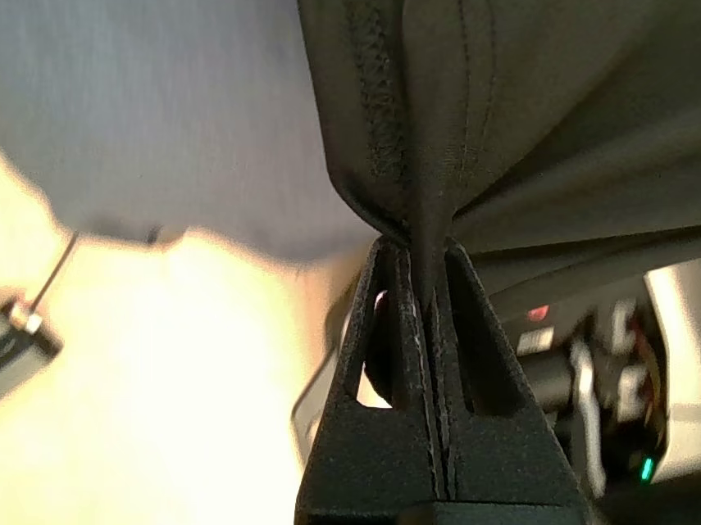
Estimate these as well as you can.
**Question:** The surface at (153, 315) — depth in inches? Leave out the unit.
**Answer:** 32.3

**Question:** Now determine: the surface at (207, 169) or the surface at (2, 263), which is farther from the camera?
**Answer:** surface at (2, 263)

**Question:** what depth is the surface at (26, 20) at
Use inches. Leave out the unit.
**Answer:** 7.4

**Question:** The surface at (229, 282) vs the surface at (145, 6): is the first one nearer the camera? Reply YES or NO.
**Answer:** NO

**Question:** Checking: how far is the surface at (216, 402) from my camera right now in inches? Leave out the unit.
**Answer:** 34.5

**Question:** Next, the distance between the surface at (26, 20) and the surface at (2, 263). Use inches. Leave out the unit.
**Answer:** 27.7

